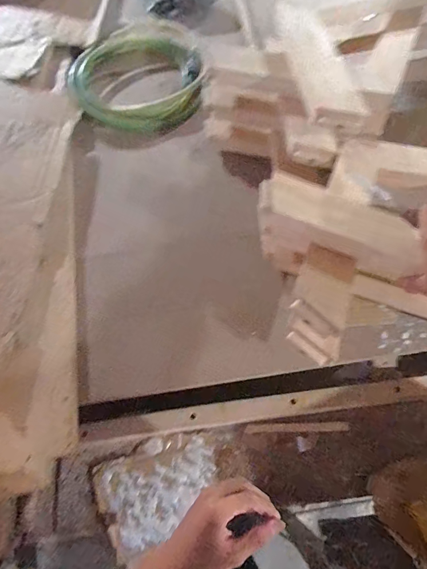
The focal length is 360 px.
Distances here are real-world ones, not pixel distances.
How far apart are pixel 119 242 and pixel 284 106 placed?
35.9cm

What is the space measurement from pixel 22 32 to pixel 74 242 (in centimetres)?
59.5

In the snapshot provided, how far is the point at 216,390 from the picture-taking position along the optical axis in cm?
56.3

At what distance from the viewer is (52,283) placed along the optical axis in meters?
0.55

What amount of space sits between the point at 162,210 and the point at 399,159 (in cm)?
40.0

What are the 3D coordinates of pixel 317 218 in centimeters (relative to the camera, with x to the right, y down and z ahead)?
(12.9, -8.1, 44.3)

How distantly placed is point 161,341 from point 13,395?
0.690ft

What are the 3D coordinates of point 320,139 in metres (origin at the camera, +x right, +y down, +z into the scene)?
(0.158, -0.214, 0.533)

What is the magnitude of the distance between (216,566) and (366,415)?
32.5 cm

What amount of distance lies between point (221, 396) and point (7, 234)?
0.43 meters

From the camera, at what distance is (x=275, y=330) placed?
531 mm

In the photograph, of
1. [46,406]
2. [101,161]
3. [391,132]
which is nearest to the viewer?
[46,406]

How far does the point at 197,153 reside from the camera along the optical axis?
722 mm

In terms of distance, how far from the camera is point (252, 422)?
0.59 metres

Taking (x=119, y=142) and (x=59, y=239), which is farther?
(x=119, y=142)

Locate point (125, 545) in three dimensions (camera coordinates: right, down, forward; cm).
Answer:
(-13.2, 39.1, 53.9)

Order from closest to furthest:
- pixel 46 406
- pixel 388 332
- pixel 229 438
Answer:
pixel 46 406, pixel 388 332, pixel 229 438

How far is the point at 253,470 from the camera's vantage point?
0.58 meters

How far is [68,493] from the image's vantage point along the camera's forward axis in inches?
22.99

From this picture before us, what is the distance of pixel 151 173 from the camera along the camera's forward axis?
69.6 centimetres

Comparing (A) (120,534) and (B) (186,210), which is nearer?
(A) (120,534)

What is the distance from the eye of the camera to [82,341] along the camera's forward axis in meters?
0.53

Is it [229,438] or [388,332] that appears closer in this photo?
[388,332]
